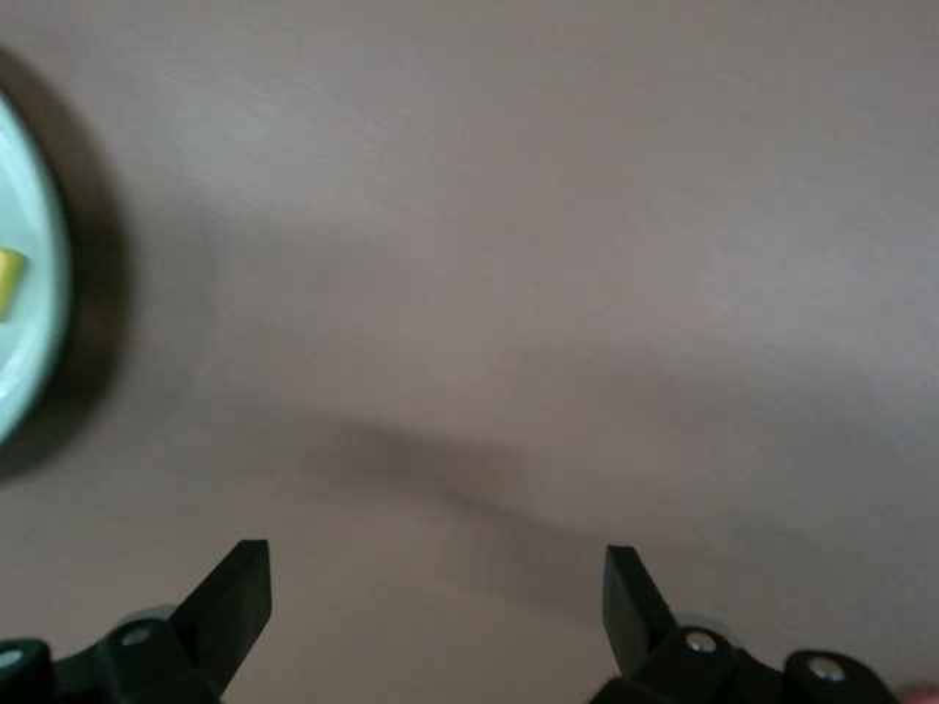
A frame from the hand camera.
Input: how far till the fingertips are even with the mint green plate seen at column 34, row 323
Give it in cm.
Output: 4.9 cm
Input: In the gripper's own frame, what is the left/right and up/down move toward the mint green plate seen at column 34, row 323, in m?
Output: 0.152 m to the left, then 0.071 m up
